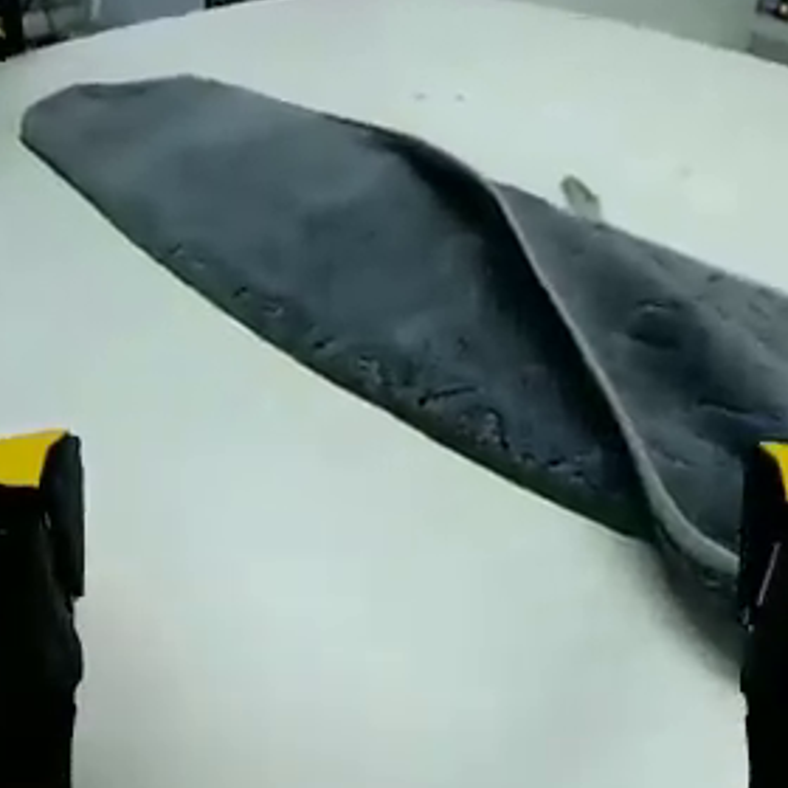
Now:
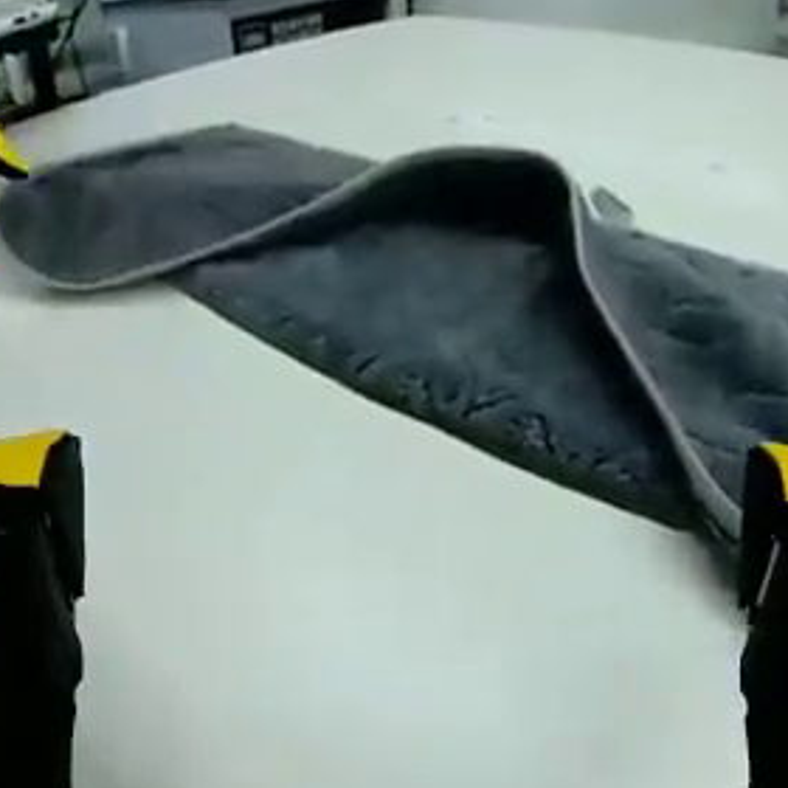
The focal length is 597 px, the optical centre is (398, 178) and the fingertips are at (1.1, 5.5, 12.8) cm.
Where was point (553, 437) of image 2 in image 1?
[507, 434]
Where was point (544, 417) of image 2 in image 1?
[500, 413]
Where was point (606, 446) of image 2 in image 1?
[561, 447]
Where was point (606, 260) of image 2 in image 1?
[567, 254]
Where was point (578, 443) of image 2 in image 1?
[532, 442]
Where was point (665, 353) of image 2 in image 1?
[625, 356]
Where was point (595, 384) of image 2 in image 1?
[552, 382]
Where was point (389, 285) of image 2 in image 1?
[349, 264]
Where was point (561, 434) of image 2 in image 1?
[516, 432]
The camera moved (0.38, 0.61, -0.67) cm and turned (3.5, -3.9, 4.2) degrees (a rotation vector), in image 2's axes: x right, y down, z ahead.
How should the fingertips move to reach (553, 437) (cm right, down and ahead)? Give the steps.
In image 1: (507, 434)
Lens distortion: too large to triangulate
Estimated depth ≈ 18.0 cm
Right of the camera ≈ 5.1 cm
Down from the camera ≈ 8.6 cm
From the fingertips = (right, down, depth) − fingertips = (5.1, 8.6, 18.0) − (1.1, 5.5, 12.8) = (4.0, 3.1, 5.2) cm
Between the fingers? no
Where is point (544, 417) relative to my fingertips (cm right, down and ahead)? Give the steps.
In image 1: (500, 413)
Lens distortion: too large to triangulate
Estimated depth ≈ 18.8 cm
Right of the camera ≈ 5.0 cm
Down from the camera ≈ 8.2 cm
From the fingertips = (right, down, depth) − fingertips = (5.0, 8.2, 18.8) − (1.1, 5.5, 12.8) = (3.9, 2.7, 6.0) cm
Between the fingers? no
